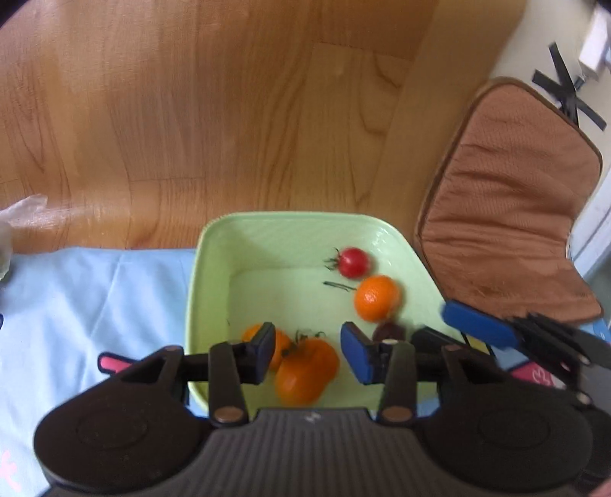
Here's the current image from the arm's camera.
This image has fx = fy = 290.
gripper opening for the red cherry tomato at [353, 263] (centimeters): 3
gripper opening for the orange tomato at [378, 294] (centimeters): 4
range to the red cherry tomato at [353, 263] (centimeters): 25
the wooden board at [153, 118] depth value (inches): 8
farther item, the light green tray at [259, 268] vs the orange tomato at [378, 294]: light green tray
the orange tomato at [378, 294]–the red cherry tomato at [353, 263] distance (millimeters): 44
